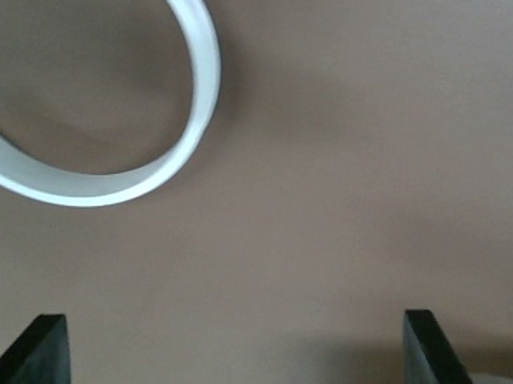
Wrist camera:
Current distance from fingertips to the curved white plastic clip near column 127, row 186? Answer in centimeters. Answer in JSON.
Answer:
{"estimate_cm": 17.4}
